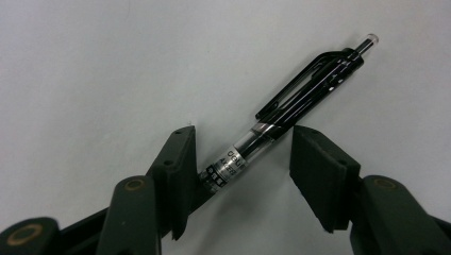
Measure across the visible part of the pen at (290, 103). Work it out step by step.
Actual size ≈ 9.9 cm
Opposite edges: (201, 182), (370, 34)
Size in the image = √((370 - 201)² + (182 - 34)²) = 225 px
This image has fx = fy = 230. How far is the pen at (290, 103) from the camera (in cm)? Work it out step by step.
Distance = focal length × actual size / size in the image = 230 × 9.9 / 225 = 10.1 cm
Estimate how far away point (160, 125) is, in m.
0.109
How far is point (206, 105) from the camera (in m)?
0.107
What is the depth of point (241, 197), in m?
0.109
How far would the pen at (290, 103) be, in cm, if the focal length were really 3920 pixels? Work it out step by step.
Distance = focal length × actual size / size in the image = 3920 × 9.9 / 225 = 172.5 cm
